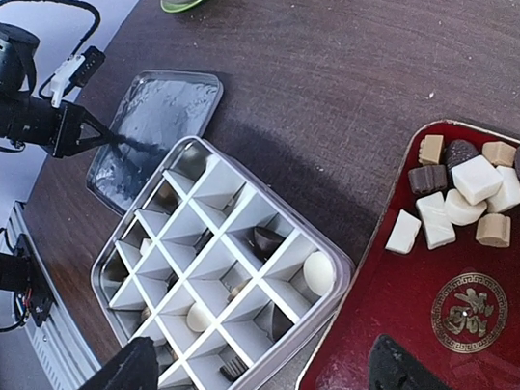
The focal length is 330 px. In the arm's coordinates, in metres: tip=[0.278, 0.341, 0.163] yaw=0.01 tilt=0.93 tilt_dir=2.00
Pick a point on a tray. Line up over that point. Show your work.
Tray: pixel (511, 376)
Where the gripper would land: (361, 327)
Error right in the picture: about 0.106 m
Error up in the picture: about -0.051 m
Picture right, in the arm's axes = (cos(yaw), sin(yaw)) = (cos(0.01), sin(0.01)) = (1.000, 0.010)
Picture up, in the arm's axes = (-sin(yaw), cos(yaw)) = (-0.010, 1.000)
Move = error right * picture right + error up * picture up = 0.106 * (1.000, 0.010) + (-0.051) * (-0.010, 1.000) = (0.107, -0.050) m
New position = tip + move = (0.278, 0.341) + (0.107, -0.050) = (0.385, 0.291) m
Length of the move = sqrt(0.107^2 + (-0.050)^2) = 0.118 m
Lined up already (within 0.02 m)? 0.118 >= 0.02, so no
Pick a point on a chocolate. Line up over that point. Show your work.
Chocolate: pixel (427, 180)
Where the gripper would land: (361, 327)
Error right in the picture: about 0.061 m
Error up in the picture: about 0.091 m
Picture right, in the arm's axes = (cos(yaw), sin(yaw)) = (cos(0.01), sin(0.01)) = (1.000, 0.010)
Picture up, in the arm's axes = (-sin(yaw), cos(yaw)) = (-0.010, 1.000)
Move = error right * picture right + error up * picture up = 0.061 * (1.000, 0.010) + 0.091 * (-0.010, 1.000) = (0.060, 0.092) m
New position = tip + move = (0.278, 0.341) + (0.060, 0.092) = (0.338, 0.433) m
Length of the move = sqrt(0.060^2 + 0.092^2) = 0.110 m
Lined up already (within 0.02 m)? 0.110 >= 0.02, so no
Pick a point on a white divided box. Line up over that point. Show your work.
White divided box: pixel (215, 206)
Where the gripper would land: (361, 327)
Error right in the picture: about -0.105 m
Error up in the picture: about 0.103 m
Picture right, in the arm's axes = (cos(yaw), sin(yaw)) = (cos(0.01), sin(0.01)) = (1.000, 0.010)
Picture up, in the arm's axes = (-sin(yaw), cos(yaw)) = (-0.010, 1.000)
Move = error right * picture right + error up * picture up = -0.105 * (1.000, 0.010) + 0.103 * (-0.010, 1.000) = (-0.106, 0.102) m
New position = tip + move = (0.278, 0.341) + (-0.106, 0.102) = (0.172, 0.443) m
Length of the move = sqrt((-0.106)^2 + 0.102^2) = 0.147 m
Lined up already (within 0.02 m)? 0.147 >= 0.02, so no
